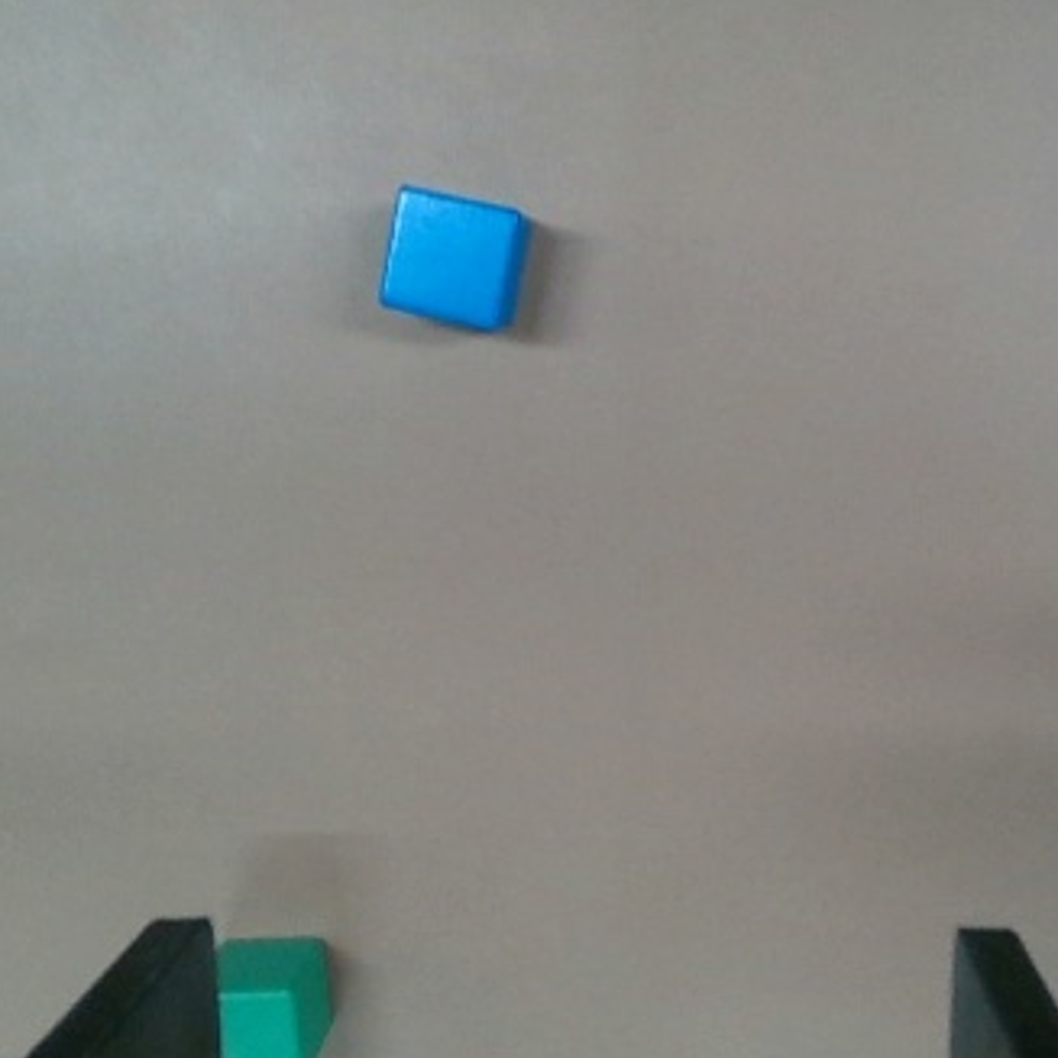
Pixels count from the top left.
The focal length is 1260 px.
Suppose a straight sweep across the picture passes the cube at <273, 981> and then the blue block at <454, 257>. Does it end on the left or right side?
right

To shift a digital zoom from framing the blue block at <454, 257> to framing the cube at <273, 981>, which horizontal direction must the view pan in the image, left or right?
left

